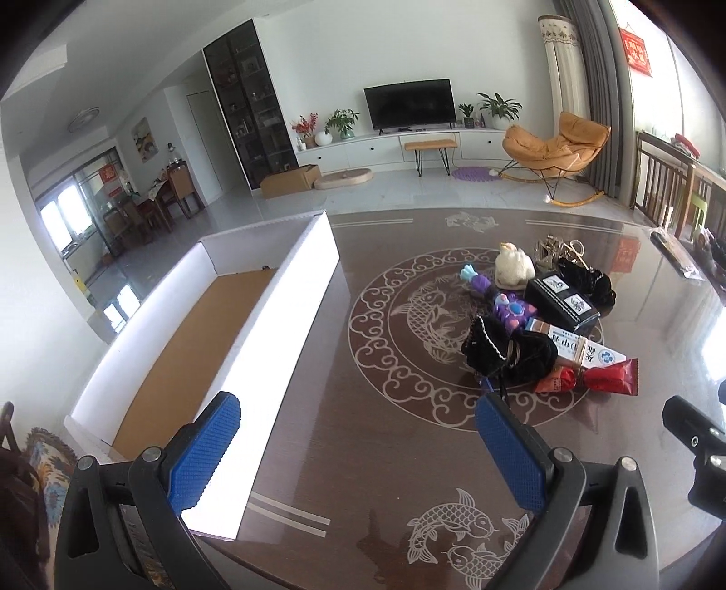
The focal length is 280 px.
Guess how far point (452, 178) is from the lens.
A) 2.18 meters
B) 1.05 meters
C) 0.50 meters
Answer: A
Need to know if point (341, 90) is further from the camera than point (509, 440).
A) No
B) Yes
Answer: B
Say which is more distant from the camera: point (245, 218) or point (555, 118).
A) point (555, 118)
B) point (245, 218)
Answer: B
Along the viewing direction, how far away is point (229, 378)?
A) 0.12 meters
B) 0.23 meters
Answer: B
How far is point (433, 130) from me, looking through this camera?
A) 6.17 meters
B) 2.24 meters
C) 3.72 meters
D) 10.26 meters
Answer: B
